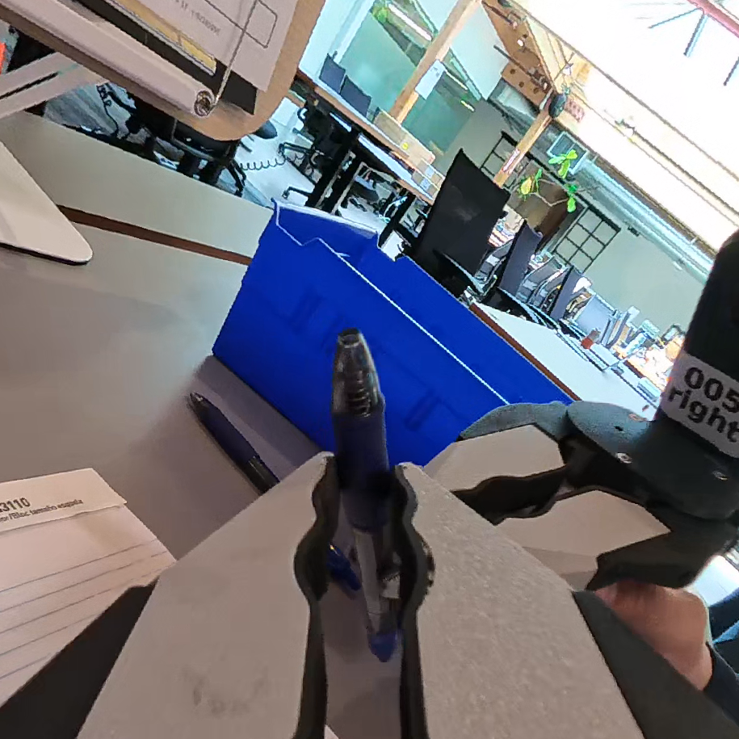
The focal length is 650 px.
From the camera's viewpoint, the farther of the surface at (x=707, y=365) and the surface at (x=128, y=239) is the surface at (x=128, y=239).
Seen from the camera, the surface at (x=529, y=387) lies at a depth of 0.57m.
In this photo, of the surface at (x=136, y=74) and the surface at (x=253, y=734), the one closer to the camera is the surface at (x=253, y=734).
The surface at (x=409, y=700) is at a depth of 0.07m.
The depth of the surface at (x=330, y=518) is 0.12m.
